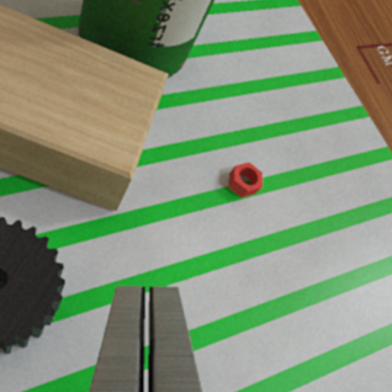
1. Which of the nut at 251,175 or the surface at 43,75 is the shorter distance from the camera?
surface at 43,75
2. Which object lies further away from the lens, the surface at 280,181 or the surface at 55,72?
surface at 280,181
3. How far does the surface at 146,221 lie from the point of view of this shot? Give it in inches. Number only.
7.9
